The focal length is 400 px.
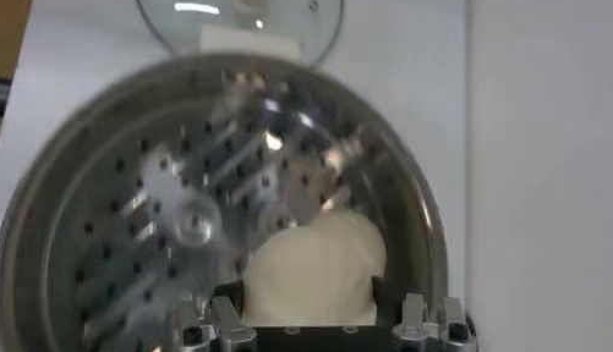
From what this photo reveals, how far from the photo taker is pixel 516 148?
53.6cm

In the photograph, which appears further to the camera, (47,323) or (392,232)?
(392,232)

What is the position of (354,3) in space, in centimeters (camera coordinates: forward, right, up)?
(59.8, 6.8, 25.0)

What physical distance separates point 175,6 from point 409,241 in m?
0.41

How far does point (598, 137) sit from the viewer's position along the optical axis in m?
0.44

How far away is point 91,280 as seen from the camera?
291mm

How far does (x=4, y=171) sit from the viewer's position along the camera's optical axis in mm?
420

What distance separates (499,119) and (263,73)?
405 millimetres

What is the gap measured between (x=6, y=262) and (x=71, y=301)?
73 mm

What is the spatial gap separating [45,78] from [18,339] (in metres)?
0.34

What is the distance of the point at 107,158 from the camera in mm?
314

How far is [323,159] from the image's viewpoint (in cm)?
36.7

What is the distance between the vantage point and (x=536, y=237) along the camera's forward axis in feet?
1.59

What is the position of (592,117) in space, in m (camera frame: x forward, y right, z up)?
(0.446, 0.309, 0.062)

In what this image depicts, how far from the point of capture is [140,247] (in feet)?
1.01

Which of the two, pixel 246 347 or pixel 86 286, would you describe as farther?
pixel 86 286

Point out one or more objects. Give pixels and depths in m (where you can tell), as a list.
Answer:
- perforated tray (142, 246): 0.308 m
- cream-white baozi (313, 270)

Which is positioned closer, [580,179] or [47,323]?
[47,323]
